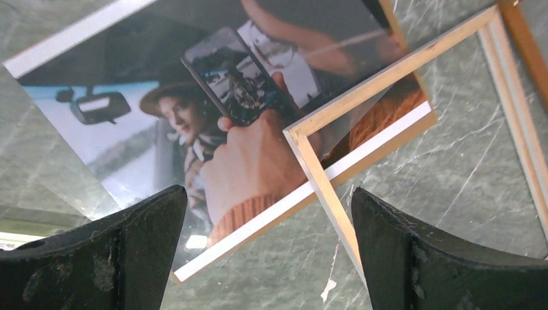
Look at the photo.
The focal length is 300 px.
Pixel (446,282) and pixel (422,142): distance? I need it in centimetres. Roughly 39.2 cm
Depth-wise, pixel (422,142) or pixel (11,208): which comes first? Pixel (11,208)
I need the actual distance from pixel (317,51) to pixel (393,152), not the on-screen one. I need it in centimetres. Roughly 17.3 cm
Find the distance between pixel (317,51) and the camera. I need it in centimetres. Roughly 36.2 cm
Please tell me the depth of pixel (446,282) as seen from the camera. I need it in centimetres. Roughly 6.4 cm
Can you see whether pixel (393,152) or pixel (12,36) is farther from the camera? Pixel (393,152)
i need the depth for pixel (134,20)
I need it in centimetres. Roughly 31.9 cm
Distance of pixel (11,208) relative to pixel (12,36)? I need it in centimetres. Roughly 17.9 cm
